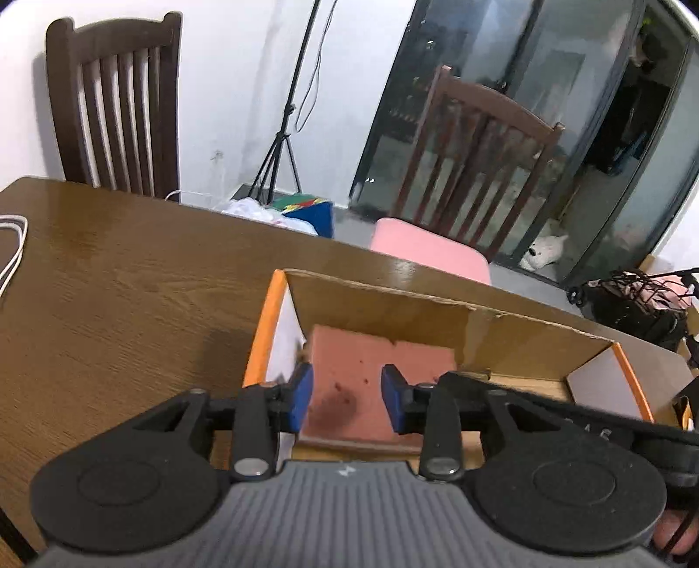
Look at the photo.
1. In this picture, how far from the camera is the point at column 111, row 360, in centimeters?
Roughly 17.7 centimeters from the viewpoint.
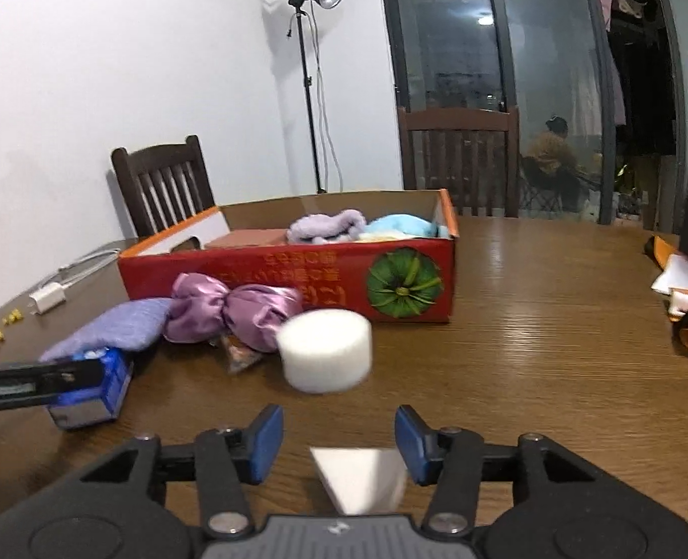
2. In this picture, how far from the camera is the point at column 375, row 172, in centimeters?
Roughly 189.5 centimeters from the viewpoint.
